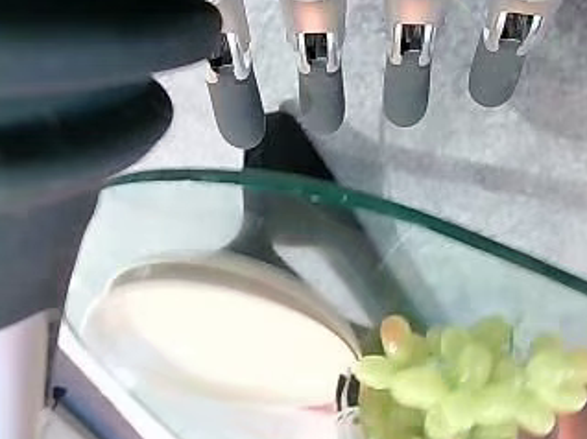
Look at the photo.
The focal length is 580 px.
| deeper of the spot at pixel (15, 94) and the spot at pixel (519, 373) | the spot at pixel (519, 373) |
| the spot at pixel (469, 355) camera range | 13.0 inches |
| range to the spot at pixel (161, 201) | 14.6 inches |
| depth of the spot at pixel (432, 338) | 13.8 inches |
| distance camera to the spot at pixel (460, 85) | 27.5 inches |
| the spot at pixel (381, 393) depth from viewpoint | 14.4 inches |
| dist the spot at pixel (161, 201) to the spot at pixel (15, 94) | 12.7 inches |
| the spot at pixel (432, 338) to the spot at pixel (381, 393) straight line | 2.0 inches |
